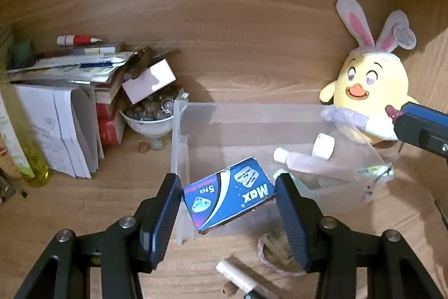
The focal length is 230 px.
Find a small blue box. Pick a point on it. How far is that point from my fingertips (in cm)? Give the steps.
Where the fingertips would meet: at (228, 181), depth: about 13.1 cm
Small blue box: at (221, 197), depth: about 11.5 cm
Forward = object depth - fingertip depth = 11.5 - 13.1 = -1.6 cm
Right of the fingertips: about -0.3 cm
Down from the fingertips: about 0.5 cm
Total distance = sqrt(forward^2 + right^2 + down^2) = sqrt((-1.6)^2 + (-0.3)^2 + 0.5^2) = 1.7 cm
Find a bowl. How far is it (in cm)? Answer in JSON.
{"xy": [156, 128], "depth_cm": 30.9}
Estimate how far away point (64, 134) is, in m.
0.213
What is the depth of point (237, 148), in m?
0.349
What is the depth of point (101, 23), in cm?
29.6
